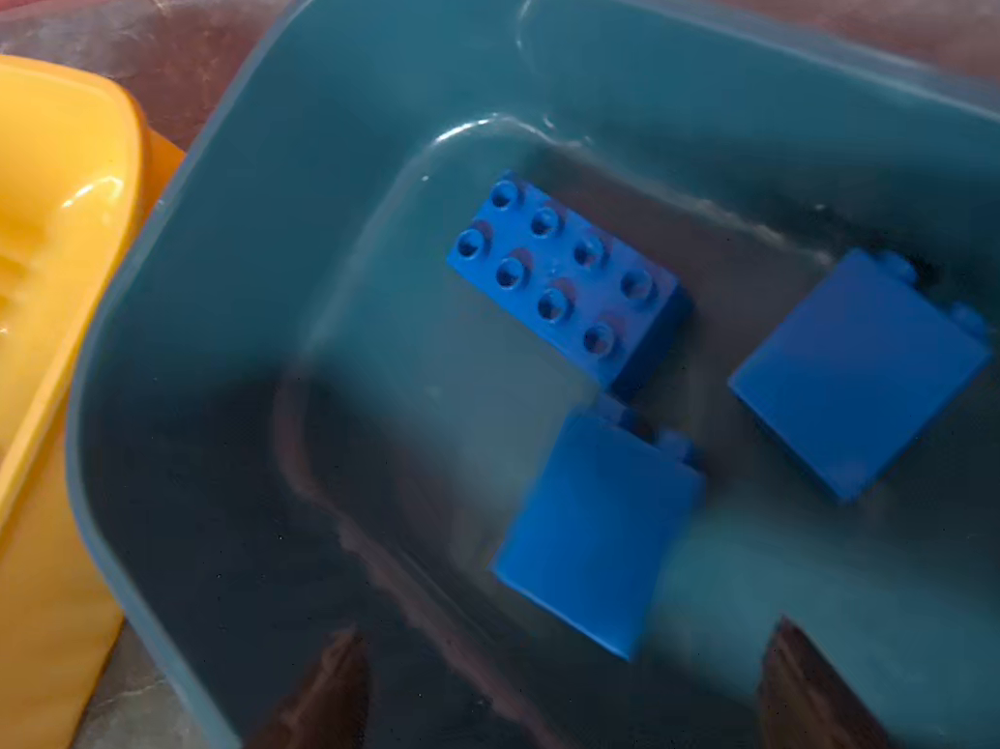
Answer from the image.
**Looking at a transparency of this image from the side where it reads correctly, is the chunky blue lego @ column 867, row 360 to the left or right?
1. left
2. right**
2

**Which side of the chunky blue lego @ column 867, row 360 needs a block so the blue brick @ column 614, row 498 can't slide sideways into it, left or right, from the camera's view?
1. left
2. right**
1

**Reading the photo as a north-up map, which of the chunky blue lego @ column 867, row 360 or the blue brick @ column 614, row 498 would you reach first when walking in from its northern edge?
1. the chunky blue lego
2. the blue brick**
1

